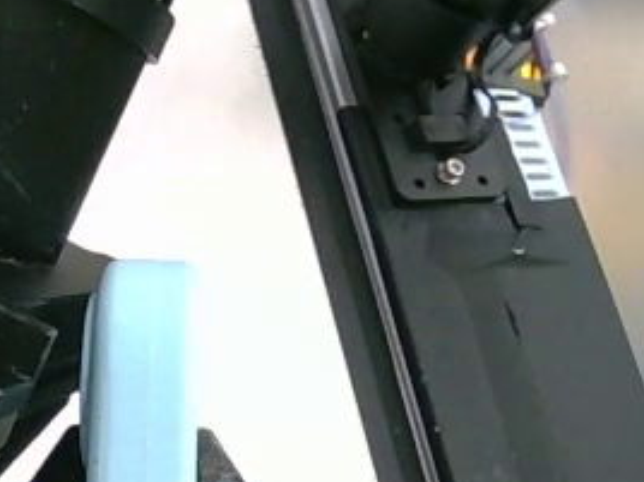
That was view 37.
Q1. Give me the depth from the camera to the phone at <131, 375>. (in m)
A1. 0.102

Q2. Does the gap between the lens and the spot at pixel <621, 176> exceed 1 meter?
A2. nope

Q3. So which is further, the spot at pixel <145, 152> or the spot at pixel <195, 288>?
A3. spot at pixel <145, 152>

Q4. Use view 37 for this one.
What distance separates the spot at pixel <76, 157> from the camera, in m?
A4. 0.121

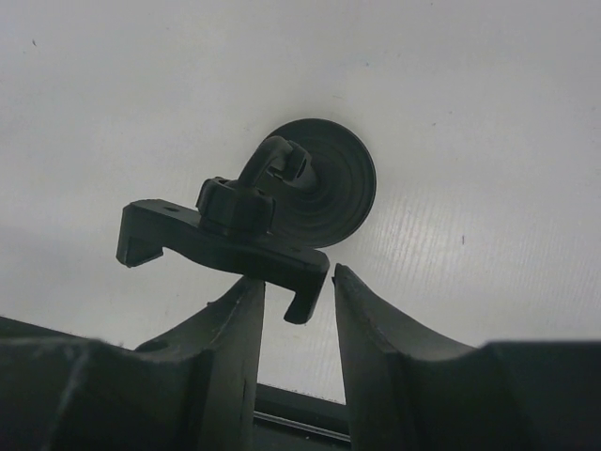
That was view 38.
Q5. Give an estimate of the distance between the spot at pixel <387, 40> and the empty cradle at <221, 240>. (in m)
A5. 0.271

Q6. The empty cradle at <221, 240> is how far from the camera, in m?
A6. 0.121

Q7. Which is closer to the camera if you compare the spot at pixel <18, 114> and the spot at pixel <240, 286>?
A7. spot at pixel <240, 286>

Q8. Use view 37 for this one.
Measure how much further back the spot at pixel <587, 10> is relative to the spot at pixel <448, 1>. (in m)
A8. 0.157

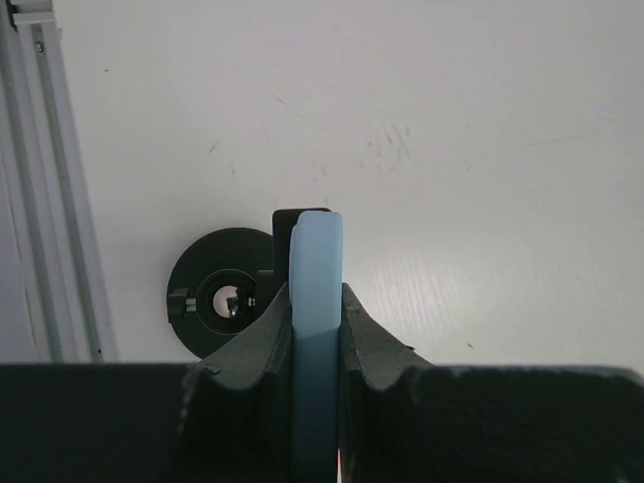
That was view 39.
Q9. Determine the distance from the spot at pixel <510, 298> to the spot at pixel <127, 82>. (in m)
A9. 0.388

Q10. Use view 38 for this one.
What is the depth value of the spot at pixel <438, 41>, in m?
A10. 0.307

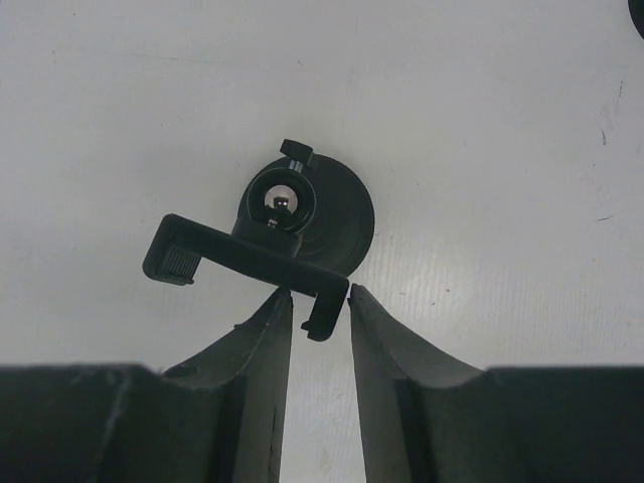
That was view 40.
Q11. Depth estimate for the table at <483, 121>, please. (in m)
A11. 0.327

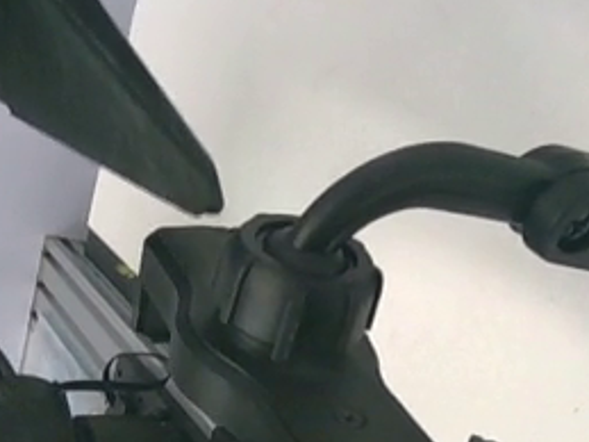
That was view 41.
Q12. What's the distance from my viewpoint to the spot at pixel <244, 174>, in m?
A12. 0.553

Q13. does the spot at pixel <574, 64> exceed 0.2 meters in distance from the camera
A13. yep

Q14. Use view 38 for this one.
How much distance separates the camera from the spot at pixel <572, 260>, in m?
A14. 0.302

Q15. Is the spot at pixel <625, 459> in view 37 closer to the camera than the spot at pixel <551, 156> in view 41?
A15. nope

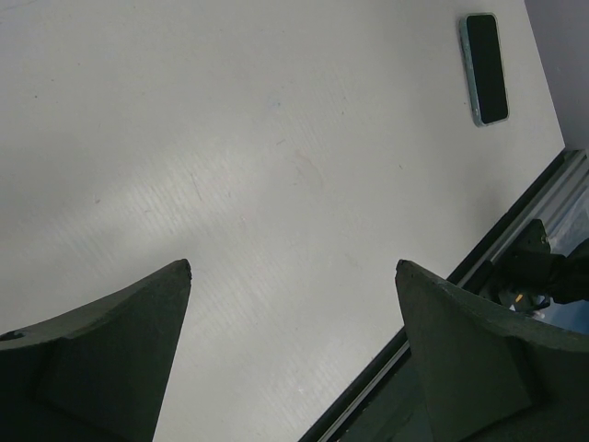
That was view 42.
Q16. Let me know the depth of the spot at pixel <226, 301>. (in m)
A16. 0.330

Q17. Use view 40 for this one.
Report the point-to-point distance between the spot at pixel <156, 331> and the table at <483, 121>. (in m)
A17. 0.327

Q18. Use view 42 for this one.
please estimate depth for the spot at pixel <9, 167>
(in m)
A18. 0.248

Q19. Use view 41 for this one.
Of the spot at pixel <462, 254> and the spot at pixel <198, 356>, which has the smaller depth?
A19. spot at pixel <198, 356>

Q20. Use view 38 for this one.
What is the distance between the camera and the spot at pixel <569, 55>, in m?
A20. 0.296

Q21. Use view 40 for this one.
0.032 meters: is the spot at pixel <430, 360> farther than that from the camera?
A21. yep

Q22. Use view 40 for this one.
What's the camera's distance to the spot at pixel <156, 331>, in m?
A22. 0.331

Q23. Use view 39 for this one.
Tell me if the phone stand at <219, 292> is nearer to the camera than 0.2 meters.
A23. nope

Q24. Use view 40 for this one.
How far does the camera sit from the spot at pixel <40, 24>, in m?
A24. 0.328

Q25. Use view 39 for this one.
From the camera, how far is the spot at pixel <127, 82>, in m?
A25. 0.343

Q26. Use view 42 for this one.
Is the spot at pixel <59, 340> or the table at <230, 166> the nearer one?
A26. spot at pixel <59, 340>

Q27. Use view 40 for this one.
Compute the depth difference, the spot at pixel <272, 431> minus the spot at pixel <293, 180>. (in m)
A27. -0.067

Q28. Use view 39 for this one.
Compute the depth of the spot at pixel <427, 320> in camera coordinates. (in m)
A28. 0.370

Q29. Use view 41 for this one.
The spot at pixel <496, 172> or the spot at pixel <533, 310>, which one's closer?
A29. spot at pixel <496, 172>

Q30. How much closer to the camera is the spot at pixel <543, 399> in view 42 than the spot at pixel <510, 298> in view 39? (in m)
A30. 0.328

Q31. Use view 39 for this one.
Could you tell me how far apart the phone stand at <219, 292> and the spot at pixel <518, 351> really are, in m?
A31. 0.277

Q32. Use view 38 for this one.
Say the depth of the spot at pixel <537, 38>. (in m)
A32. 0.298

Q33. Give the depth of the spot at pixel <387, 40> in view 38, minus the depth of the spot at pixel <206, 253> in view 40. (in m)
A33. 0.170

